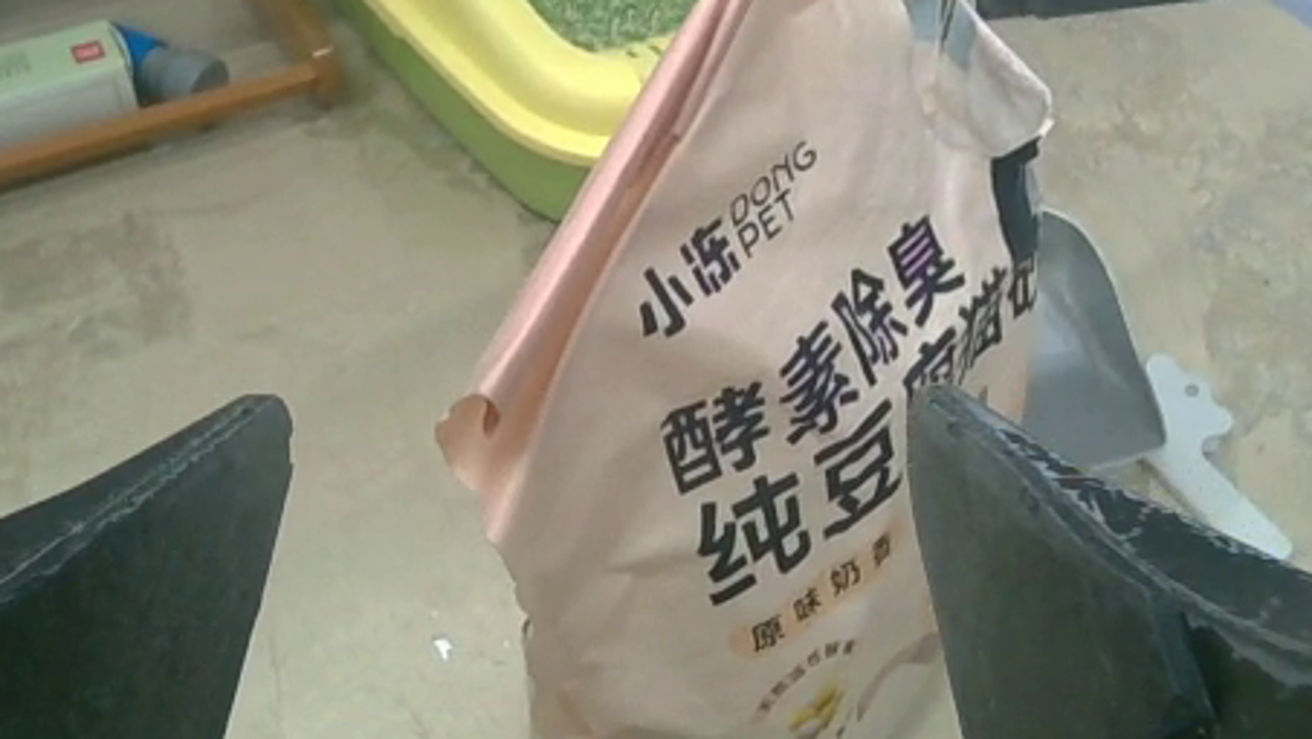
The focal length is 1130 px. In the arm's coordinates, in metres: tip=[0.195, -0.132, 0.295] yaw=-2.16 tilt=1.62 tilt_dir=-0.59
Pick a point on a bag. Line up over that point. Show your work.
Bag: at (795, 241)
Spot straight below the gripper: below the picture
Gap right in the picture ≈ 0.046 m
Gap up in the picture ≈ 0.085 m
Picture right, in the arm's axes = (cos(yaw), sin(yaw)) = (cos(-2.16), sin(-2.16)) = (-0.556, -0.831)
Picture up, in the arm's axes = (-sin(yaw), cos(yaw)) = (0.831, -0.556)
Move = gap right × picture right + gap up × picture up = 0.046 × (-0.556, -0.831) + 0.085 × (0.831, -0.556) = (0.045, -0.085) m
New position = tip + move = (0.195, -0.132) + (0.045, -0.085) = (0.240, -0.217) m
Distance to move = √(0.045² + (-0.085)²) = 0.096 m
Already lined up (within 0.02 m)? 0.096 ≥ 0.02, so no
